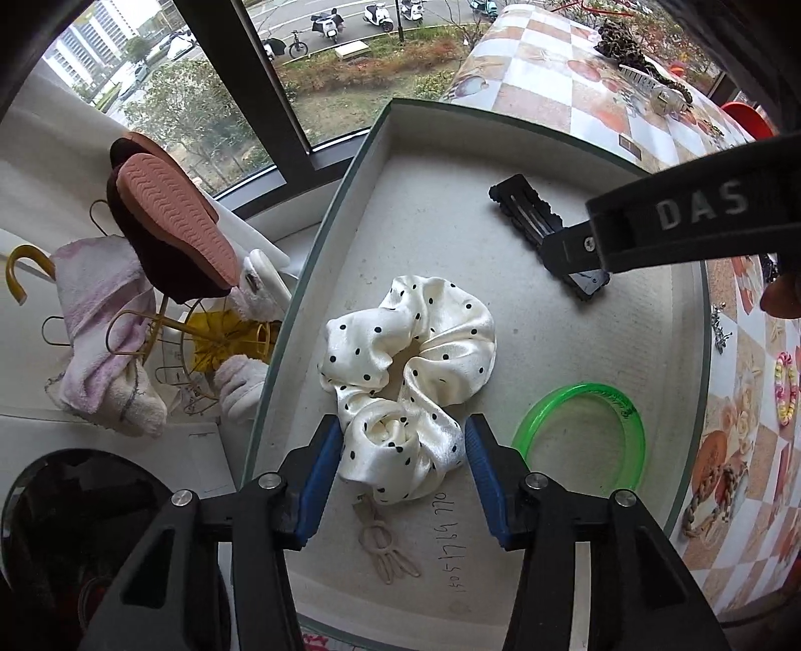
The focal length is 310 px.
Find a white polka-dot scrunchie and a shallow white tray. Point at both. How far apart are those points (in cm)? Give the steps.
White polka-dot scrunchie: pixel (401, 446), depth ≈ 9.4 cm
Shallow white tray: pixel (413, 207), depth ≈ 16.5 cm
Offset in the image plane ≈ 11.1 cm
Depth offset = 16.5 - 9.4 = 7.1 cm
Total distance = sqrt(offset in the image plane^2 + depth offset^2) = sqrt(11.1^2 + 7.1^2) = 13.2 cm
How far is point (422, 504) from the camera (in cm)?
13.5
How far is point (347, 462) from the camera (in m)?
0.089
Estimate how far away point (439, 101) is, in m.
0.140
